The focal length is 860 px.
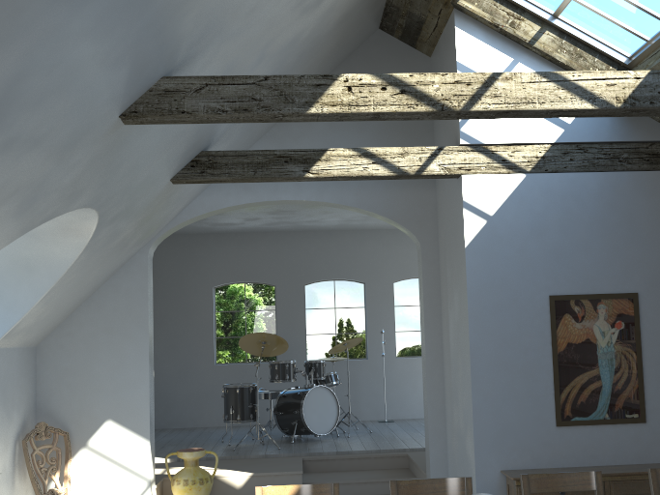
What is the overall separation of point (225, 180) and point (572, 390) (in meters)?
3.26

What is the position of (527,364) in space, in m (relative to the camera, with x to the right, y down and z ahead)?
(1.58, 0.94, 6.81)

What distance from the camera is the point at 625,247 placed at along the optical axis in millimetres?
6945

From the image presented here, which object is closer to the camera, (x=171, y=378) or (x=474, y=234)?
(x=474, y=234)

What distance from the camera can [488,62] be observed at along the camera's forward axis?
7062 mm

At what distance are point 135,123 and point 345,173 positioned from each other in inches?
89.1

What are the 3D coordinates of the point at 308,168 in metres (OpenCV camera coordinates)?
(-0.17, -0.63, 6.93)

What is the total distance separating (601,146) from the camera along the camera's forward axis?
277 inches

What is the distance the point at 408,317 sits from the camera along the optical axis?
1337cm

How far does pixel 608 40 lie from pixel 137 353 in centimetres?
494

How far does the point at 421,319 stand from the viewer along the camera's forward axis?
8.25 m

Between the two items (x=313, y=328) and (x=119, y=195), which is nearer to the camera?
(x=119, y=195)

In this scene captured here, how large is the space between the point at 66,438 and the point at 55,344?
2.81 feet

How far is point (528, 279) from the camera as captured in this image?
22.6 ft

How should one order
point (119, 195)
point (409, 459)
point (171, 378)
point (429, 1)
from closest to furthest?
1. point (119, 195)
2. point (429, 1)
3. point (409, 459)
4. point (171, 378)

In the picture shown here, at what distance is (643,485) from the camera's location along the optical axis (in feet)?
21.1

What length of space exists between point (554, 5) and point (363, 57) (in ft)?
6.91

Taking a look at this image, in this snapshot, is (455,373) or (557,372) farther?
(455,373)

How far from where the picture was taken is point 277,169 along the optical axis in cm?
692

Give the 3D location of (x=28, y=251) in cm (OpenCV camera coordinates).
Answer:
(-228, 3, 655)

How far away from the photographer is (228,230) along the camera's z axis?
42.5ft

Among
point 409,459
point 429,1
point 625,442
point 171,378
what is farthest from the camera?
point 171,378

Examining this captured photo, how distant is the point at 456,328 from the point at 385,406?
5729 mm
